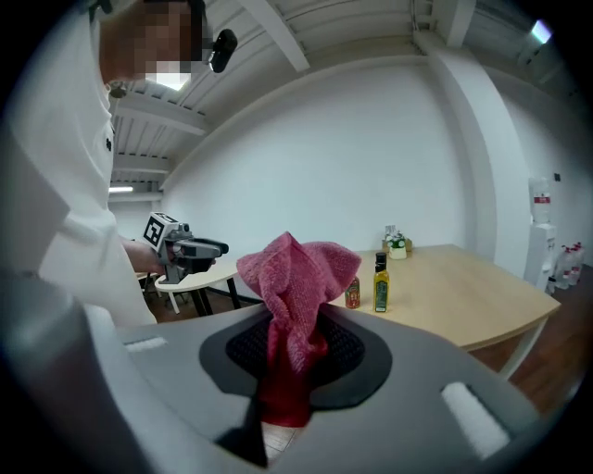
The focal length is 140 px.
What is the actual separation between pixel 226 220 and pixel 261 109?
1.53m

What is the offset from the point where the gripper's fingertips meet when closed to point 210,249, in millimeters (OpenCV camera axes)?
(-172, -23, 155)

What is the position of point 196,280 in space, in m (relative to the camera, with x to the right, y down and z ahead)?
(-0.813, 0.373, 0.960)

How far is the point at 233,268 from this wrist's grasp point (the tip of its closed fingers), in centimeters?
132.8

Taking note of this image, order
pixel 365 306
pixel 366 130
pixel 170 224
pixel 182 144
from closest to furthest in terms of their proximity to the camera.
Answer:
1. pixel 170 224
2. pixel 365 306
3. pixel 366 130
4. pixel 182 144

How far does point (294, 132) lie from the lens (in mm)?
1249

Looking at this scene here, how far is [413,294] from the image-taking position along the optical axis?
0.43 m

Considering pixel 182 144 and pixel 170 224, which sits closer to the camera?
pixel 170 224

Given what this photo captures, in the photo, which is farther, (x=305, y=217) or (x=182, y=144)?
(x=182, y=144)

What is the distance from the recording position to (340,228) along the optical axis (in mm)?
1218

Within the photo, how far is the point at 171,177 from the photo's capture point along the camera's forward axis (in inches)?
98.51

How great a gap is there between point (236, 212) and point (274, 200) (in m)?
0.60

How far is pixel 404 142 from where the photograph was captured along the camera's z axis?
2.830 feet

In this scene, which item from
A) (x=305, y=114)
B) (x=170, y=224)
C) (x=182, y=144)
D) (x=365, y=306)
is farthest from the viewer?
(x=182, y=144)

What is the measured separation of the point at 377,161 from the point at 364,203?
37.4cm

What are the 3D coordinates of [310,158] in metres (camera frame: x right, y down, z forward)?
(0.127, -0.725, 1.229)

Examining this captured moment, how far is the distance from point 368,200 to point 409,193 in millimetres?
346

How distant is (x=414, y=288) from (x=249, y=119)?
2251 mm

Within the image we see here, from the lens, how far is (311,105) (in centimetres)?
112.0

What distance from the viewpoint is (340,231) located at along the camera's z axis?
48.12 inches

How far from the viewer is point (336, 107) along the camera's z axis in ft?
3.38

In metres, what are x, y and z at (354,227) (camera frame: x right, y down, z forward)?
(0.496, -0.067, 1.168)

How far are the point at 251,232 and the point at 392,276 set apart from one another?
1.49m

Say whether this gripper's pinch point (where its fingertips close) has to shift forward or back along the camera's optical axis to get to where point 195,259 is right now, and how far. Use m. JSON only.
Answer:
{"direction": "forward", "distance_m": 0.177}

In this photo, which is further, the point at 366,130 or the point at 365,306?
the point at 366,130

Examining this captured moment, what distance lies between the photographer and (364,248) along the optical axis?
3.791ft

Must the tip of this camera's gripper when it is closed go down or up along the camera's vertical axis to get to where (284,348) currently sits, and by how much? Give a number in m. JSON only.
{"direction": "down", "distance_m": 0.020}
